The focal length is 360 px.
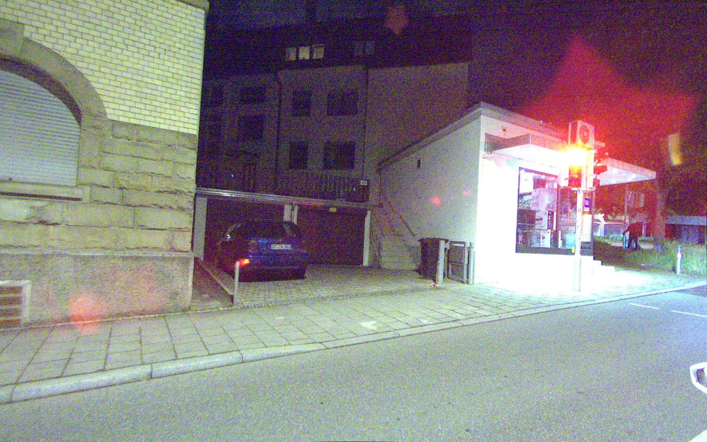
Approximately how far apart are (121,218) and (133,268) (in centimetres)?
71

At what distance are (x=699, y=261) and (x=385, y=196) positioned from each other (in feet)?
36.9

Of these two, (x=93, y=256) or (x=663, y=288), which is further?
(x=663, y=288)

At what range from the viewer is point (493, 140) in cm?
893

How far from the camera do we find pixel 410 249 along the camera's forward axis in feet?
41.6

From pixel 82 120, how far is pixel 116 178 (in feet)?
2.71

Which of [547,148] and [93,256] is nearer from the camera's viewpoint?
[93,256]

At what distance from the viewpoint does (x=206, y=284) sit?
7506 mm

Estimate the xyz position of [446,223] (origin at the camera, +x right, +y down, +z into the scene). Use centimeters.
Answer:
(254, 0, 1026)

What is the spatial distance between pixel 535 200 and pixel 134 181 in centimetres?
1035

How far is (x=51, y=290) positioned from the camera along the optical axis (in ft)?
15.6

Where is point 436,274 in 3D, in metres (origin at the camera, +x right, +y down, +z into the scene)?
(1.84, 1.12, 8.32)

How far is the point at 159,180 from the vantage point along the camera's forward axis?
17.7ft

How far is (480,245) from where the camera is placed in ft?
29.6

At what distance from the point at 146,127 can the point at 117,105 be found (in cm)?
43

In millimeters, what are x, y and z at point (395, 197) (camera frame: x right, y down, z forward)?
(1558, -982, 14471)

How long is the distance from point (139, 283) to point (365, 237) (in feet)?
30.6

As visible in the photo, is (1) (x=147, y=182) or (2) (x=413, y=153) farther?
(2) (x=413, y=153)

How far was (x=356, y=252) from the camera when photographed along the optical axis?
45.0 ft

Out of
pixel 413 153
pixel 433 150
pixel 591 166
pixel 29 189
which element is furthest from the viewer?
pixel 413 153

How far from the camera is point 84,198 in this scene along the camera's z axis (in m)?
4.96

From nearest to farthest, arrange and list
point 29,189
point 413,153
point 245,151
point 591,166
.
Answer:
point 29,189, point 591,166, point 413,153, point 245,151

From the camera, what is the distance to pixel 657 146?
14.8 m
